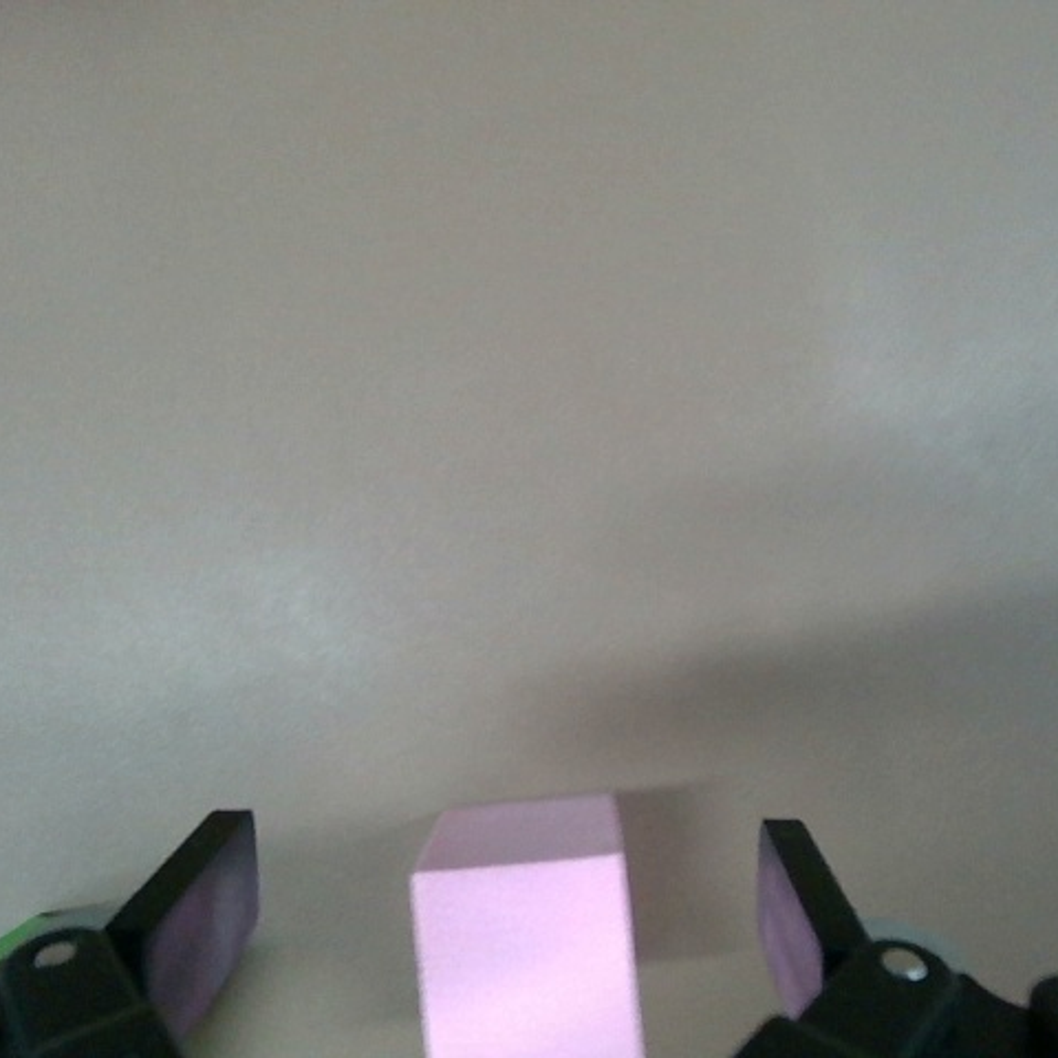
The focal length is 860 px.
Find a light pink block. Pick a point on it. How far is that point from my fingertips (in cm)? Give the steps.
Where the fingertips would meet: at (508, 861), depth: about 16.4 cm
Light pink block: at (523, 970), depth: about 23.5 cm
Forward = object depth - fingertip depth = 23.5 - 16.4 = 7.1 cm
Right of the fingertips: about 0.0 cm
Down from the fingertips: about 5.7 cm
Total distance = sqrt(forward^2 + right^2 + down^2) = sqrt(7.1^2 + 0.0^2 + 5.7^2) = 9.1 cm
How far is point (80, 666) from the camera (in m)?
0.305
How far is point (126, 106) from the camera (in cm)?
31.0
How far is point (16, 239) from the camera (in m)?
0.310
